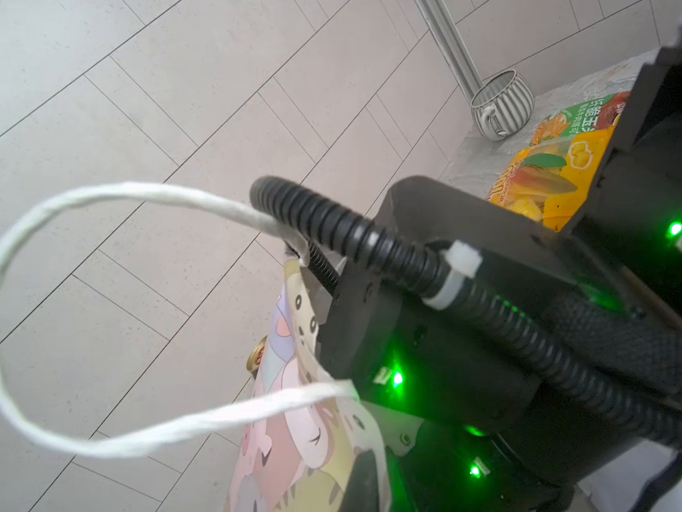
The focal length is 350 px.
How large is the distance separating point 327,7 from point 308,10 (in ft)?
0.130

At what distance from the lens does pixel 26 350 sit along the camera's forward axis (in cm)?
41.3

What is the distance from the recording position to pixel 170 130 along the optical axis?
1.599 ft

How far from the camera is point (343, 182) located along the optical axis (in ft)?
2.025

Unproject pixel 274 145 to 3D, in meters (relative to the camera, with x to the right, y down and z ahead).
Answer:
(-0.101, -0.160, 0.559)

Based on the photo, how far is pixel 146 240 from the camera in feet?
1.551

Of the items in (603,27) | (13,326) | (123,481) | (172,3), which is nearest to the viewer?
(13,326)

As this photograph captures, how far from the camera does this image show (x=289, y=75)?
0.571 m

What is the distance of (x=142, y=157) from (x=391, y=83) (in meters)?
0.446

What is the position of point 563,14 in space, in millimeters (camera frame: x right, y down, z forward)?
(392, -395, 587)

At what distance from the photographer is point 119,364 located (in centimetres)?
45.6

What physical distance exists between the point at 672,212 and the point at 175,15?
0.580 metres

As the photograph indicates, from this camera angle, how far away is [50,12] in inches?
16.90

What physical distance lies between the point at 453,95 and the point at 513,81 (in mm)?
209

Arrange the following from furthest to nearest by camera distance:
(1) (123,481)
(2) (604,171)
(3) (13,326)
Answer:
(1) (123,481), (3) (13,326), (2) (604,171)

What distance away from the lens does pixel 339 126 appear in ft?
2.020

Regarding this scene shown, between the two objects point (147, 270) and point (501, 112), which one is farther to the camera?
point (501, 112)

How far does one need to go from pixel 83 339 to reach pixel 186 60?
1.176ft

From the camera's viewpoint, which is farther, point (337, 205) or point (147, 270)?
point (147, 270)

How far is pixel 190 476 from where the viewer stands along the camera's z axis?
48.9 centimetres

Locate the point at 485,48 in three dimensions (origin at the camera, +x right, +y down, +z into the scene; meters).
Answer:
(0.301, -0.398, 0.704)

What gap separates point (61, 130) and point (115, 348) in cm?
24.7

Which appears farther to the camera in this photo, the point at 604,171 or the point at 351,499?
the point at 604,171
